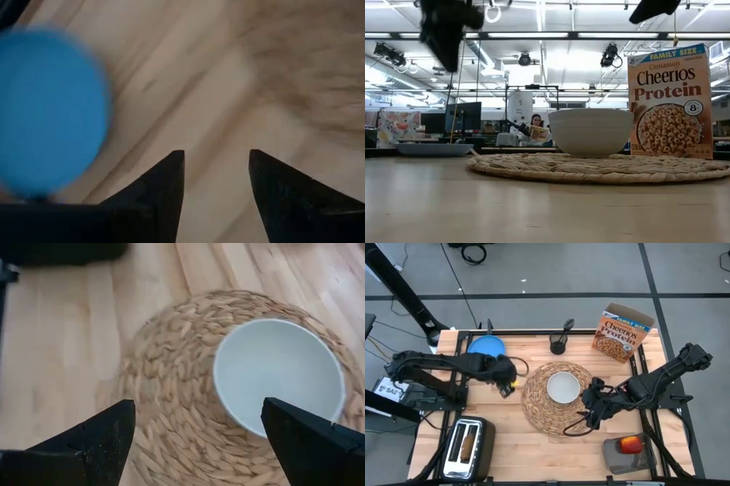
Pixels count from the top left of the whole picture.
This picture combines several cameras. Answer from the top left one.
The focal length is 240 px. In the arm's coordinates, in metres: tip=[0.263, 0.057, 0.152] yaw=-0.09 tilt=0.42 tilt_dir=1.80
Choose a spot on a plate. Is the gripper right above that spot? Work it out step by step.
Plate: pixel (34, 111)
Where the gripper would land: (228, 143)
Error right in the image: about -0.252 m
Error up in the image: about 0.041 m
Image right, in the arm's axes = (cos(yaw), sin(yaw)) = (cos(-0.09), sin(-0.09)) = (0.996, -0.090)
Image up, in the arm's axes = (-sin(yaw), cos(yaw)) = (0.090, 0.996)
Move = error right * image right + error up * image up = -0.252 * (0.996, -0.090) + 0.041 * (0.090, 0.996) = (-0.247, 0.064) m
New position = tip + move = (0.263, 0.057) + (-0.247, 0.064) = (0.016, 0.121) m
Length of the move = sqrt((-0.247)^2 + 0.064^2) = 0.255 m
Lined up (within 0.02 m)? 0.255 >= 0.02, so no
